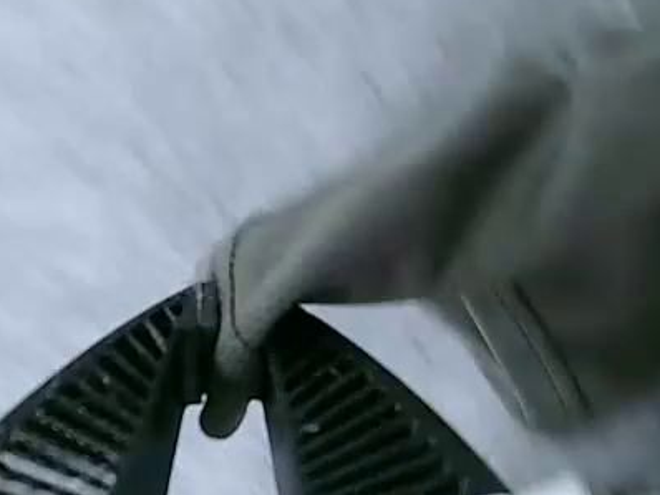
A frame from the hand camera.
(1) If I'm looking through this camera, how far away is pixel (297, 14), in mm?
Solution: I'd estimate 275 mm.
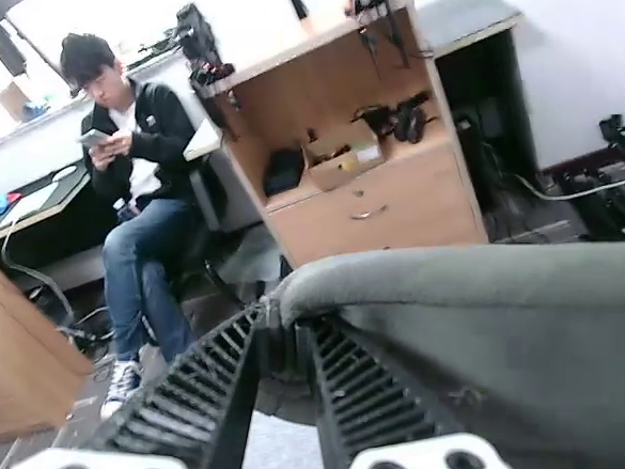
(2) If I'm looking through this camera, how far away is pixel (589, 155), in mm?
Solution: I'd estimate 1708 mm.
